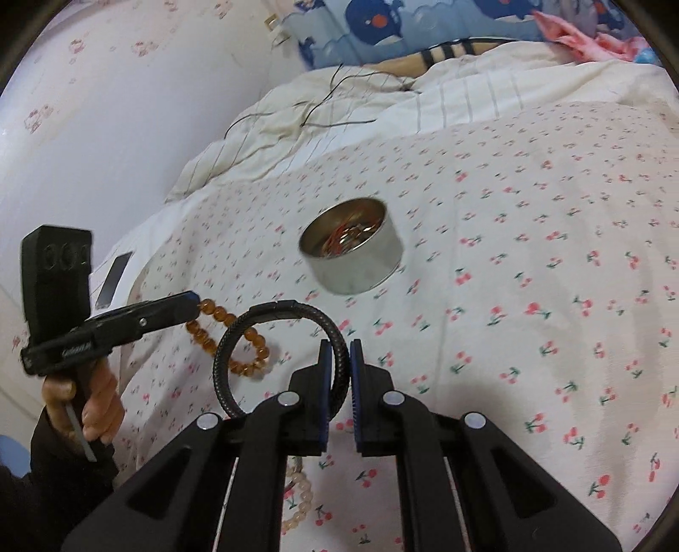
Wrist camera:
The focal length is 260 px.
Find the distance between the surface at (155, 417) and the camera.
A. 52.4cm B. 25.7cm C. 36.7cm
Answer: B.
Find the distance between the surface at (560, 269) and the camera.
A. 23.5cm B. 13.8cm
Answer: B.
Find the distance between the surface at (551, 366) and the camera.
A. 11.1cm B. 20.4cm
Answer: A.
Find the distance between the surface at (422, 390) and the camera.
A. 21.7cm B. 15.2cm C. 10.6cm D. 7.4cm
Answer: B.
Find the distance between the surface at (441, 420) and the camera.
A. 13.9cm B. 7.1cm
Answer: B.
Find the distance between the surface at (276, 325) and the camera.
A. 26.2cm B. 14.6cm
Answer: A.
